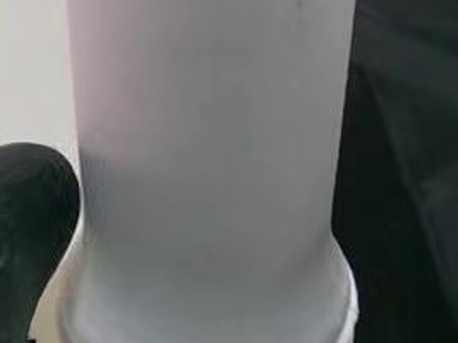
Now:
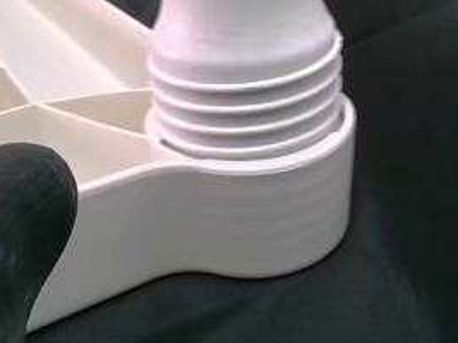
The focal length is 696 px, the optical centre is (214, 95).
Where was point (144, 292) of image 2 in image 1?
hidden
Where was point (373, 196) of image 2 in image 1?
hidden
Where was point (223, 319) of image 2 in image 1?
out of view
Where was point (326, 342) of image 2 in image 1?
out of view
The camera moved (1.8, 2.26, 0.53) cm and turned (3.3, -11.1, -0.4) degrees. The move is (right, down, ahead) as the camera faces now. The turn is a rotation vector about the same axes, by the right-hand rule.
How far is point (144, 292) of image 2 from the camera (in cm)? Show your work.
Same point in image 1: hidden, so can't triangulate
Depth ≈ 16.7 cm
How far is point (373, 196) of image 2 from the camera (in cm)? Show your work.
Same point in image 1: hidden, so can't triangulate
Depth ≈ 19.5 cm
